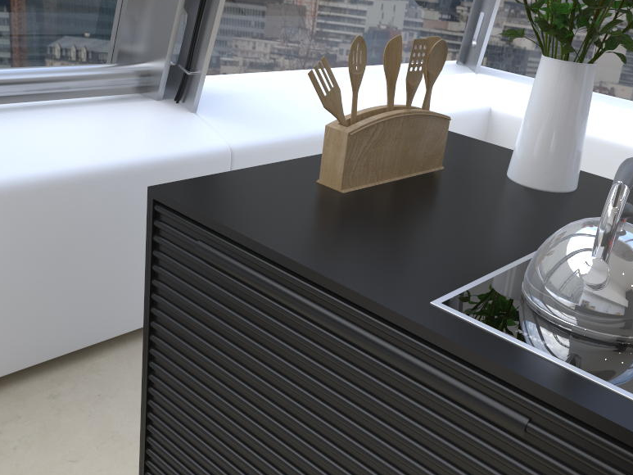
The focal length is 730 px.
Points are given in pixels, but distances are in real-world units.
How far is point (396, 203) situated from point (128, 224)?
1.10 metres

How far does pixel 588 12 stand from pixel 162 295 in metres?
1.02

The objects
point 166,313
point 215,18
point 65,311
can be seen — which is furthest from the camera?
point 215,18

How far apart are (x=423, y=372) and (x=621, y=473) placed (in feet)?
0.90

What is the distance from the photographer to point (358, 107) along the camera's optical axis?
3.06 metres

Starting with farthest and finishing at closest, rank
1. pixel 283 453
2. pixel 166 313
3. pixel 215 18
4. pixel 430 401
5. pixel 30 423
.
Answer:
pixel 215 18, pixel 30 423, pixel 166 313, pixel 283 453, pixel 430 401

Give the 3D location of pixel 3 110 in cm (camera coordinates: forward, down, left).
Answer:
(219, -38, 94)

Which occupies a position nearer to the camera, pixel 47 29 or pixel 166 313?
pixel 166 313

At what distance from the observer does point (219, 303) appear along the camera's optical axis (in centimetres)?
129

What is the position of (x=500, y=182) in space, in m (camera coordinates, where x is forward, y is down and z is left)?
(1.64, -0.13, -0.42)

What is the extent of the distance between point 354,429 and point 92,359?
1.44 metres

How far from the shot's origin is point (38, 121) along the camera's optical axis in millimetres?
2183

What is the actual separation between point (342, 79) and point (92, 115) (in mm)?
1345

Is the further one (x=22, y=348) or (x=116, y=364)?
(x=116, y=364)

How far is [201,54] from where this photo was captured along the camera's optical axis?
7.99ft

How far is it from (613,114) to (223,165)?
79.8 inches

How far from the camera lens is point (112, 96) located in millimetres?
2510

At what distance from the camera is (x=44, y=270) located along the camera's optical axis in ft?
6.85

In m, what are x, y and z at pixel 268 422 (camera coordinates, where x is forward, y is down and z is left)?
(1.26, 0.32, 0.08)

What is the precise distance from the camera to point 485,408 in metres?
0.93

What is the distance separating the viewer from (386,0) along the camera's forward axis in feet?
11.2

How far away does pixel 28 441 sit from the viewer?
1957mm
